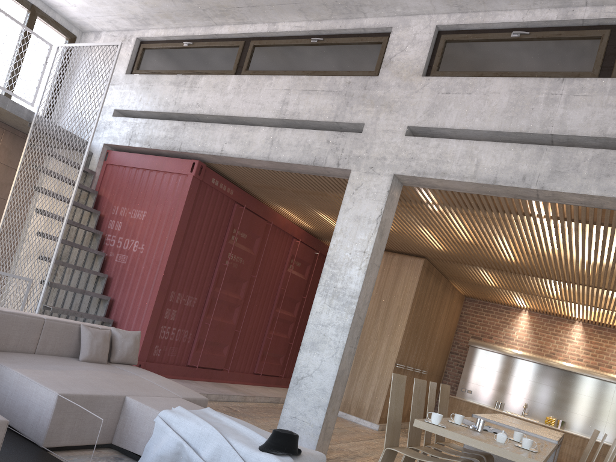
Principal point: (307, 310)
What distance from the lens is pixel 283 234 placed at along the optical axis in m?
9.58

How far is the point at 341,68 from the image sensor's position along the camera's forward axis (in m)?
6.46

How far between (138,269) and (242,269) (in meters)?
1.78

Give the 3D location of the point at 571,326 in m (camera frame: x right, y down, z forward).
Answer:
(5.93, 0.36, 11.85)

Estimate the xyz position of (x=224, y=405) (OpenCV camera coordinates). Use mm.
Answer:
(-1192, 1354, 7545)

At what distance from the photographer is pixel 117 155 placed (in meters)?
8.09

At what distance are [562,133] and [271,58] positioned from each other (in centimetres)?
389

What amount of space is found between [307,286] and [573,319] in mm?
6133

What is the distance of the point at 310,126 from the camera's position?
6.59 meters

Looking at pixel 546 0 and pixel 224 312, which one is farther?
pixel 224 312

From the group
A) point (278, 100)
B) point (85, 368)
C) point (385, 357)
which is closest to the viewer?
point (85, 368)

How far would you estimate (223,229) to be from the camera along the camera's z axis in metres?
8.13

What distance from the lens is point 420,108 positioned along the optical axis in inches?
227

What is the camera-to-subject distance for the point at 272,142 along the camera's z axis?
6628 mm

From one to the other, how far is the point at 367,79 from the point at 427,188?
148cm

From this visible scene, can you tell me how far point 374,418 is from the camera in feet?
31.1

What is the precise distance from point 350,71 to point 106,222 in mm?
4193

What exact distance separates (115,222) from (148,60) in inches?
102

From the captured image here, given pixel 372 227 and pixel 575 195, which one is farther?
pixel 372 227

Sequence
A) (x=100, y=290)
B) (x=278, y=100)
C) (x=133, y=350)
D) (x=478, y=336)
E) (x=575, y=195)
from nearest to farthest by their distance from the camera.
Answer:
1. (x=575, y=195)
2. (x=133, y=350)
3. (x=278, y=100)
4. (x=100, y=290)
5. (x=478, y=336)

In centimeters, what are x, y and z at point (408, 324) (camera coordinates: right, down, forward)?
(185, 26, 967)

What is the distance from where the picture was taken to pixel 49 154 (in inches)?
300

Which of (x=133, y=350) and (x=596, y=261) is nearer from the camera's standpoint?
(x=133, y=350)
